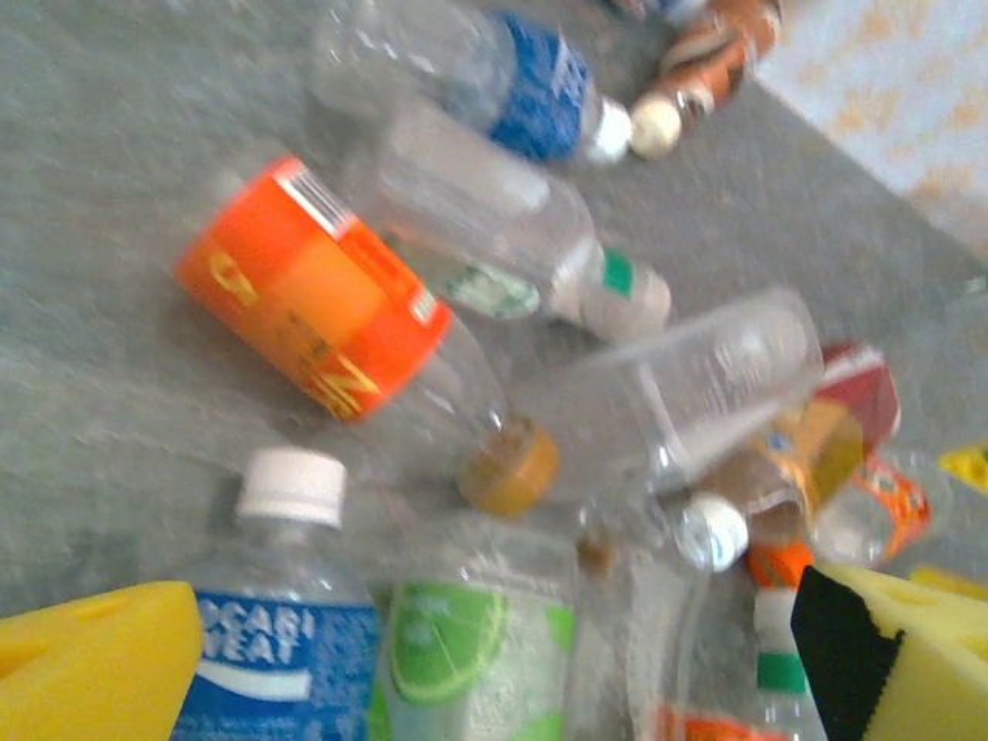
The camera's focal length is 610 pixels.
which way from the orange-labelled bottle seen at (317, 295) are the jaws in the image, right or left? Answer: right
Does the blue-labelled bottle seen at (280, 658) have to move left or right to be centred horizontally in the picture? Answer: right
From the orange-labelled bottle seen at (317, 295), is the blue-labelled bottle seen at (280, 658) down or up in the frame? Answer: down
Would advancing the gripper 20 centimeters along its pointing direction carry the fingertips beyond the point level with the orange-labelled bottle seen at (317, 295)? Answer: yes
